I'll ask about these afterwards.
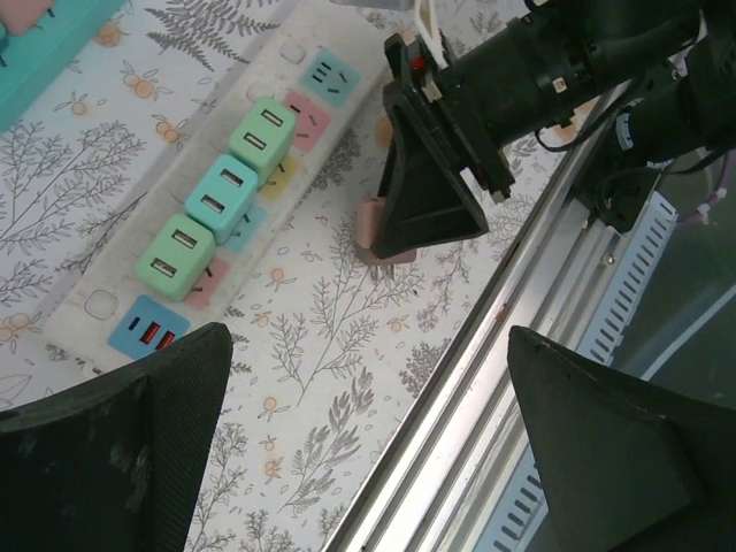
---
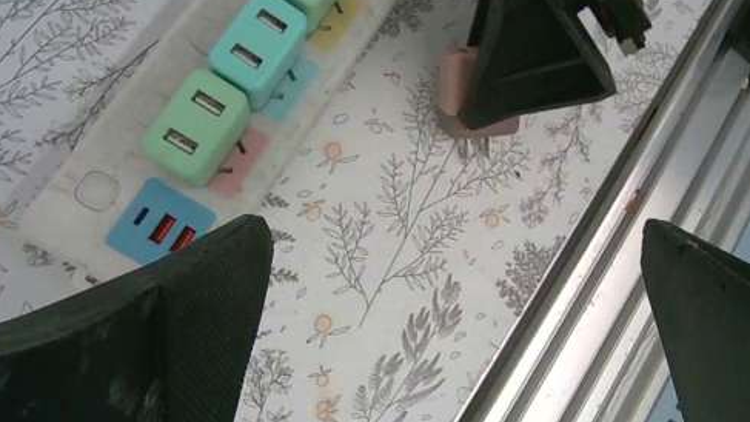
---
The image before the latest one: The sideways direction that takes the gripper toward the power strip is left.
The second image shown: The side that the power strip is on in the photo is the left.
